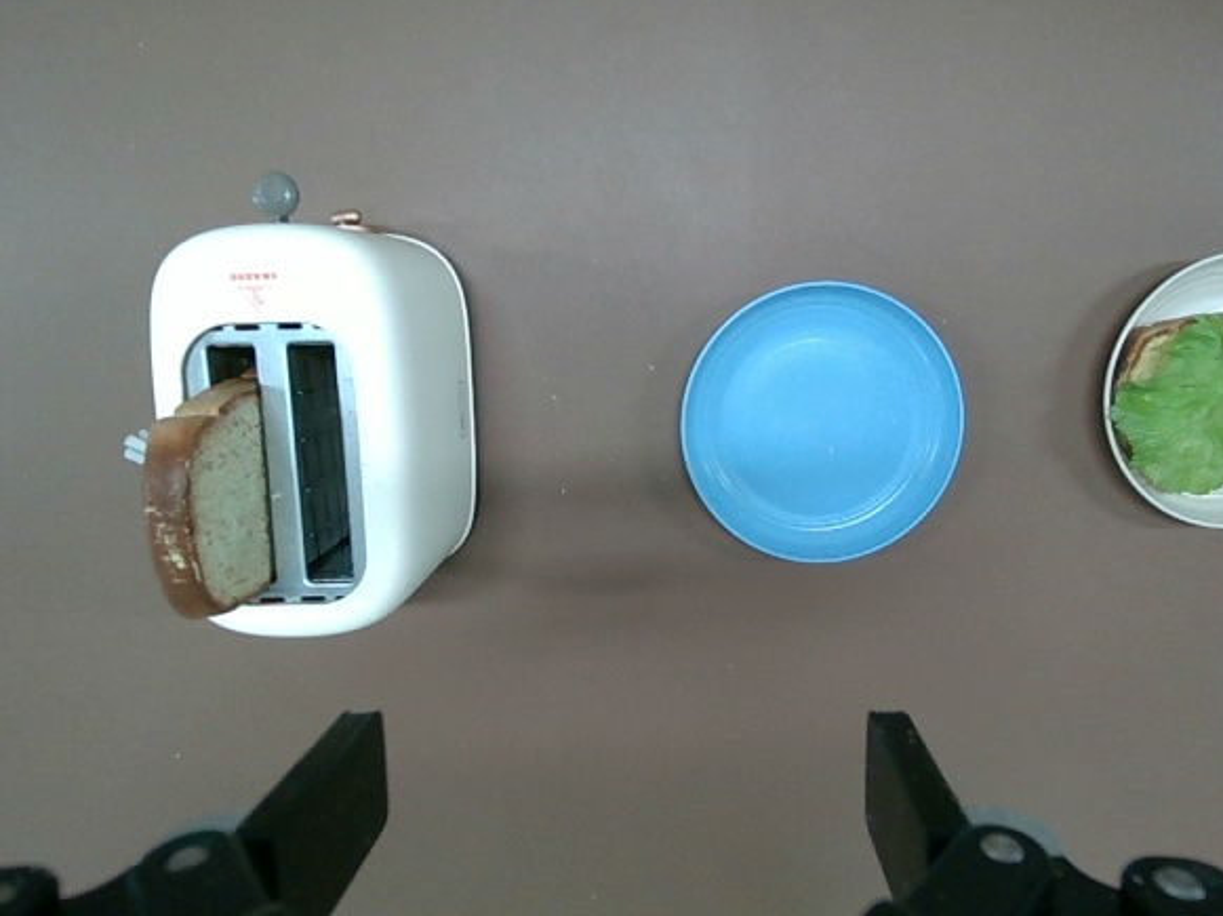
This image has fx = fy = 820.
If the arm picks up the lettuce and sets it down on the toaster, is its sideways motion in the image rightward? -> no
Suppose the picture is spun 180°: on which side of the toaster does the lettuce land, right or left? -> left
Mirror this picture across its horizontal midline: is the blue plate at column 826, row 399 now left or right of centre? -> right
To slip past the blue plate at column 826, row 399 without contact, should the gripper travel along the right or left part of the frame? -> left
